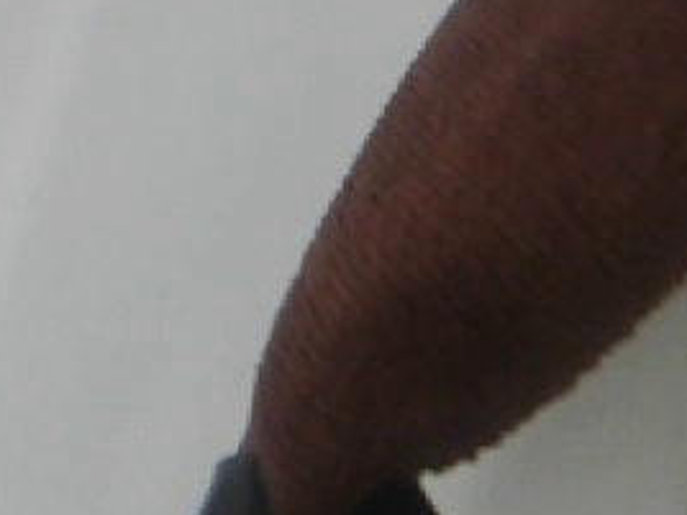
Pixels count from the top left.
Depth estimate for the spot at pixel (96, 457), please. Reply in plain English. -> The spot at pixel (96, 457) lies at roughly 0.448 meters from the camera.
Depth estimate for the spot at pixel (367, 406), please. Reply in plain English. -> The spot at pixel (367, 406) lies at roughly 0.109 meters from the camera.
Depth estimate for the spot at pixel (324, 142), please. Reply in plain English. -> The spot at pixel (324, 142) lies at roughly 0.463 meters from the camera.
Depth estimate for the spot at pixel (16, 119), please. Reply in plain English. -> The spot at pixel (16, 119) lies at roughly 0.475 meters from the camera.
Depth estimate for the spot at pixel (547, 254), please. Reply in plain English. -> The spot at pixel (547, 254) lies at roughly 0.106 meters from the camera.
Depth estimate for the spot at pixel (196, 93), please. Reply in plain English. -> The spot at pixel (196, 93) lies at roughly 0.471 meters from the camera.
